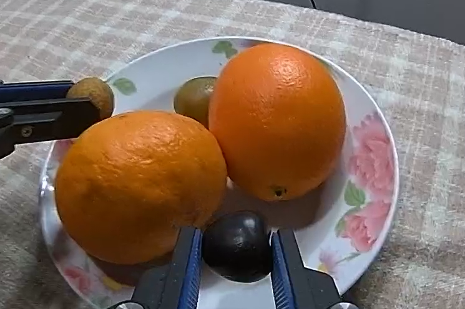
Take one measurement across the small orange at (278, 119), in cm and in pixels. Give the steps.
Real size ~ 7.1 cm
Edge pixels: (249, 49), (309, 191)
Apparent size = sqrt((309 - 249)**2 + (191 - 49)**2) = 154 px
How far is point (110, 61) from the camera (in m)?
0.291
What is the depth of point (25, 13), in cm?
36.7
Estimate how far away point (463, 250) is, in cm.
16.8
